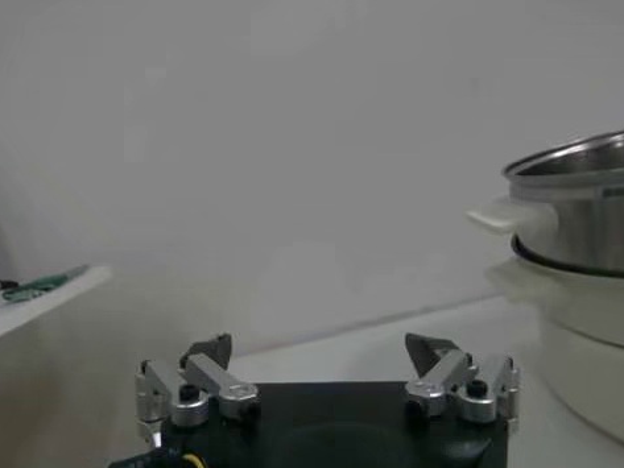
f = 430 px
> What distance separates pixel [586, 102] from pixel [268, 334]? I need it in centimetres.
59.3 cm.
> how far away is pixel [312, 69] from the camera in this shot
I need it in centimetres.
63.7 cm.
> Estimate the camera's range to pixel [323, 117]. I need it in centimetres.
64.9 cm.
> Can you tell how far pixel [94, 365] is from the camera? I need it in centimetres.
73.2 cm.
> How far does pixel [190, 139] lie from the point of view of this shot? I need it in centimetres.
66.1 cm.
